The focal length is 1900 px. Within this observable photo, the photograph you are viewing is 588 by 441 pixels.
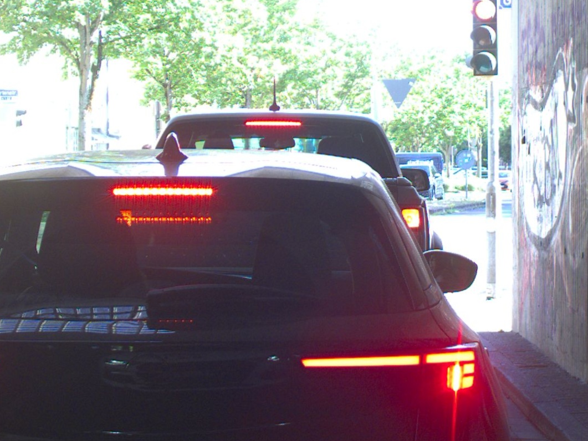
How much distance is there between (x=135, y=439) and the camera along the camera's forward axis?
4280mm

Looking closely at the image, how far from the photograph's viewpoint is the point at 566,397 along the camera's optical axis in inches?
459

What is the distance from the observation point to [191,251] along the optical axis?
455 cm

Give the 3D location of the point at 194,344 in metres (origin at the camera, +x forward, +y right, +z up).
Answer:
(4.45, -0.23, -0.29)

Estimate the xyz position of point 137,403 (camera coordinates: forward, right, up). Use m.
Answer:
(4.31, -0.35, -0.41)

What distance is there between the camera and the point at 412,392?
14.3ft

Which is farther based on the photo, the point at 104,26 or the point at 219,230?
the point at 104,26

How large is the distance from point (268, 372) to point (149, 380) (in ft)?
0.88

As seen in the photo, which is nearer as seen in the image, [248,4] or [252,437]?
[252,437]

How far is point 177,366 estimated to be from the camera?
4.31 meters

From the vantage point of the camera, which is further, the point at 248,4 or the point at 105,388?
the point at 248,4

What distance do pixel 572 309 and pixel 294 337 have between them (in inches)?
357

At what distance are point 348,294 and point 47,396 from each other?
2.56 feet

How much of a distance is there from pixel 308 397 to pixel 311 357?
0.10 meters

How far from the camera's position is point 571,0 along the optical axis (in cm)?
1337

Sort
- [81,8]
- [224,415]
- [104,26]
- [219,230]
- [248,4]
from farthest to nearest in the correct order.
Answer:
[248,4]
[104,26]
[81,8]
[219,230]
[224,415]

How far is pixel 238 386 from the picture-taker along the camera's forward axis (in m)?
4.30

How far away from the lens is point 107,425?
14.1 ft

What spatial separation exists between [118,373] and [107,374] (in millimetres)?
26

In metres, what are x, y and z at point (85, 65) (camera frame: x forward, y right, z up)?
(68.05, -7.48, 5.53)

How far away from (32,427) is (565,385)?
7755mm

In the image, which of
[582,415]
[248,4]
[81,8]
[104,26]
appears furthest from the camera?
[248,4]

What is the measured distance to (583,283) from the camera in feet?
41.6
